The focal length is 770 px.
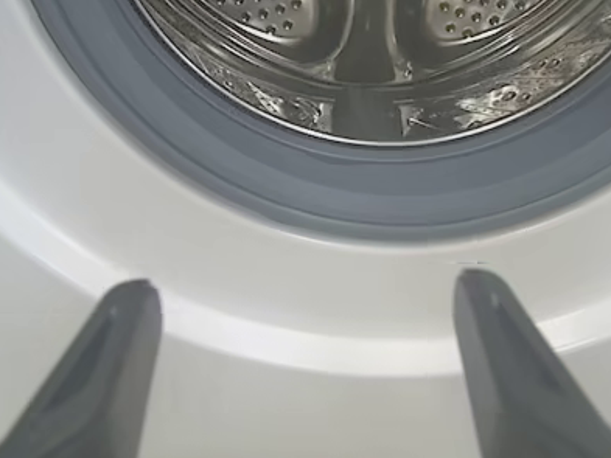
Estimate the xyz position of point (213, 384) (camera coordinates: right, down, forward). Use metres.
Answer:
(-0.048, 0.083, 0.418)

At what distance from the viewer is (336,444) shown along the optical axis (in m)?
0.450

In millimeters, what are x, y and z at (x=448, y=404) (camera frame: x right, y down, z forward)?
(78, 96, 425)

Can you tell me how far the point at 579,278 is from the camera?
389 millimetres

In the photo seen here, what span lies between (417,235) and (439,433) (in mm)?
131

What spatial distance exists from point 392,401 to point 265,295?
9.3 cm

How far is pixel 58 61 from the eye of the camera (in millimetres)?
320

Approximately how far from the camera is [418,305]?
40.3 cm

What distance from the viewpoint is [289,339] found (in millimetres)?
410

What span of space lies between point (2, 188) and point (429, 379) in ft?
0.770

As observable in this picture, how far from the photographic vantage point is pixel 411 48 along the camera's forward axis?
0.641 metres

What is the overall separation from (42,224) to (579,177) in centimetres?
25.2

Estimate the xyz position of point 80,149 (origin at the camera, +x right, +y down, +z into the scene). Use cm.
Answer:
(-10.2, -3.5, 34.7)

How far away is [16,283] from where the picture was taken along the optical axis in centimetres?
37.4

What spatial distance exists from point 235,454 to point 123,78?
23.6 centimetres

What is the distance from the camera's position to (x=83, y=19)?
30.7cm

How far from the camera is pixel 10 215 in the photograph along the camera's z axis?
1.168 ft
